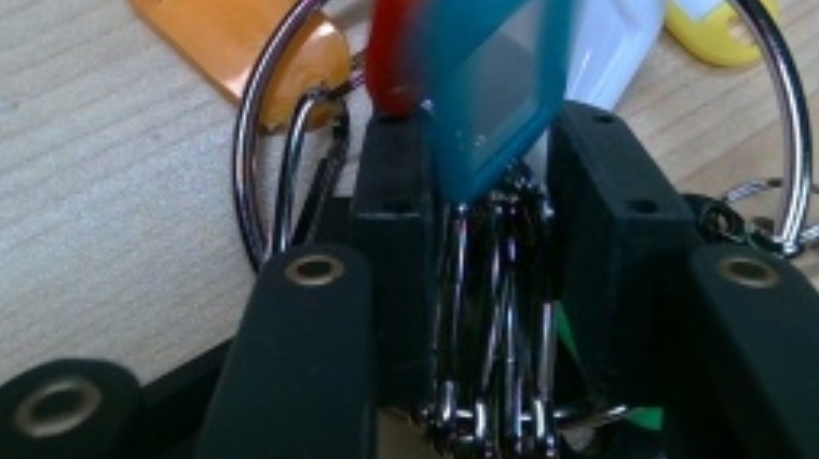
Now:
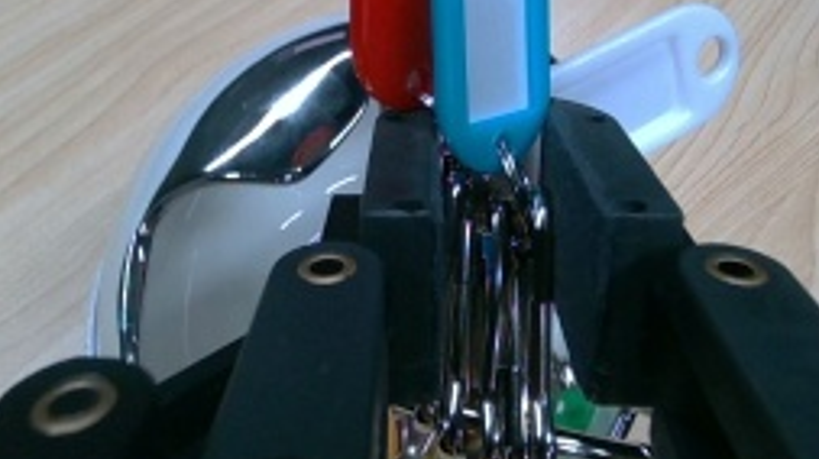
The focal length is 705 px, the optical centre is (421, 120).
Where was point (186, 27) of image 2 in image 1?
out of view
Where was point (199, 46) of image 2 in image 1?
out of view
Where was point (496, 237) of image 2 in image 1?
moved
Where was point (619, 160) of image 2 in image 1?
on the gripper
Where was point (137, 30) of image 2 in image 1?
out of view
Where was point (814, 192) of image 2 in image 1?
out of view
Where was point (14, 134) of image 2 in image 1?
out of view
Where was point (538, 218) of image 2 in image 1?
moved
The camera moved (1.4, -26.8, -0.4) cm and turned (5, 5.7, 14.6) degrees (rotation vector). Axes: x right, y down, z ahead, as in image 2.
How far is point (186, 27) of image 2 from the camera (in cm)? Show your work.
Match in image 1: out of view, so can't triangulate
Depth ≈ 29.4 cm
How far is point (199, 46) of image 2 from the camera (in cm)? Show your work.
Match in image 1: out of view, so can't triangulate
Depth ≈ 29.0 cm
